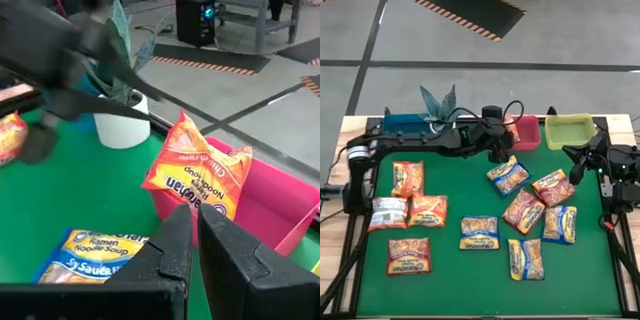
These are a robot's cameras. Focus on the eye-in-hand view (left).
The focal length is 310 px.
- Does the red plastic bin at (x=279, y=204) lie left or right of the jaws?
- right
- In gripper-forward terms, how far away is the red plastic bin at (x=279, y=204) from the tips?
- approximately 240 millimeters
